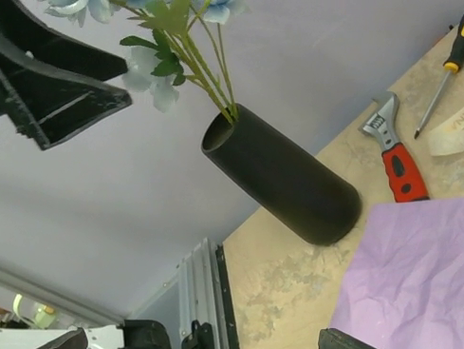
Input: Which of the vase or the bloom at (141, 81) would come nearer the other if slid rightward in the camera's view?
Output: the bloom
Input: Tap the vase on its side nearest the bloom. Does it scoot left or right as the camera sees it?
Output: right
